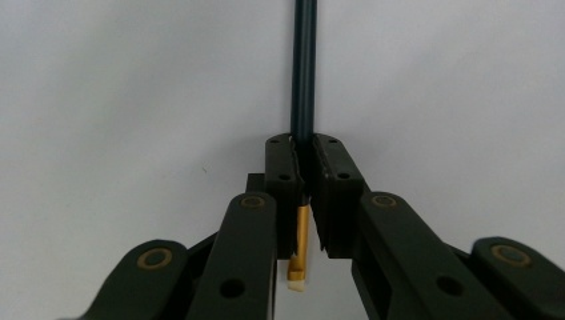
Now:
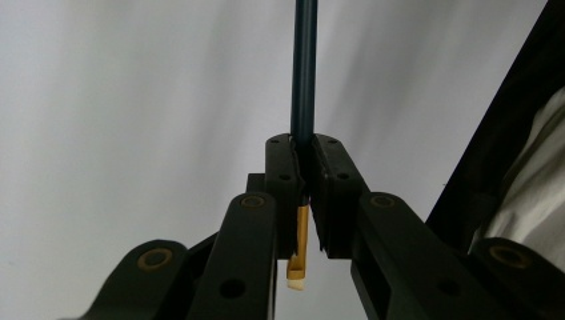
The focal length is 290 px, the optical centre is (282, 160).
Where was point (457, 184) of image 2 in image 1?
out of view
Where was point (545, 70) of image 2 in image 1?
out of view
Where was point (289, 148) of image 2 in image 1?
on the gripper
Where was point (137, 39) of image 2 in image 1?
out of view
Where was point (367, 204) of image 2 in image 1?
on the gripper
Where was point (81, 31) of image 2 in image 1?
out of view
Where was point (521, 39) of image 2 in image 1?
out of view
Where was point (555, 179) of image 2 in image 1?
out of view
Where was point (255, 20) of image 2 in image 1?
out of view
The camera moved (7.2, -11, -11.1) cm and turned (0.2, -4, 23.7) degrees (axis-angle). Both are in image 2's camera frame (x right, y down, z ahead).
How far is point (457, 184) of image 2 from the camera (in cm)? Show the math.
In image 1: out of view, so can't triangulate
Depth ≈ 27.2 cm
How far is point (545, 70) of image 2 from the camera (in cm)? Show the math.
In image 1: out of view, so can't triangulate
Depth ≈ 24.8 cm
